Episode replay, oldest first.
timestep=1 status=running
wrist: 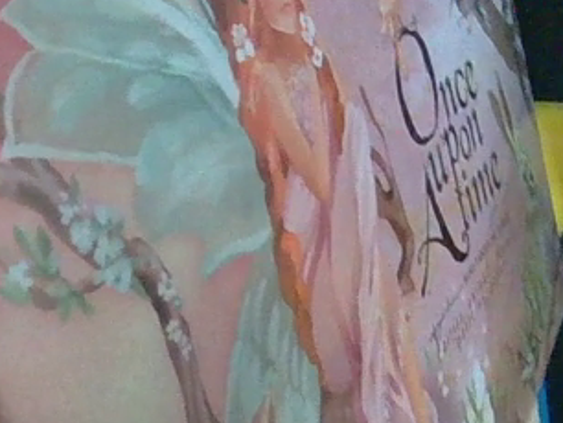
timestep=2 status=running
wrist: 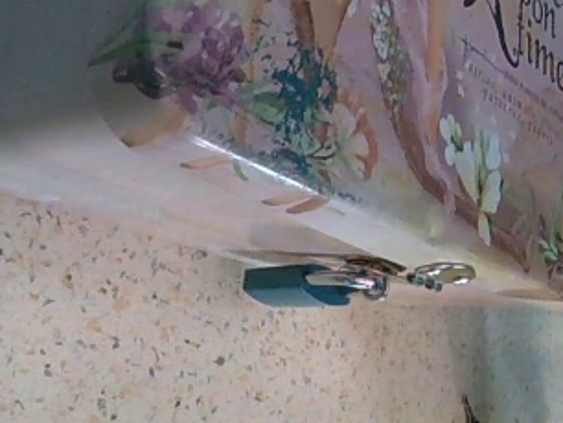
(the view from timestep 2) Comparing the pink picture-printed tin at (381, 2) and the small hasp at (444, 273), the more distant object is the small hasp.
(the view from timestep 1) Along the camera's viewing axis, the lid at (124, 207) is 0.08 meters out.
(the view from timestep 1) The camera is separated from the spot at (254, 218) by 0.10 meters.
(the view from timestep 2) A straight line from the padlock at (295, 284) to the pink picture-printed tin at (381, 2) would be 0.09 meters long.
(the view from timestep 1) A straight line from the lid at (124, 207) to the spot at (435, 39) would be 0.12 meters long.
